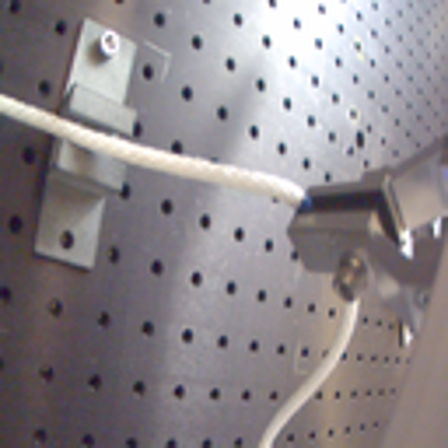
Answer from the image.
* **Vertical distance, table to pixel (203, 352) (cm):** 0.0
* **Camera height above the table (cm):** 17.5
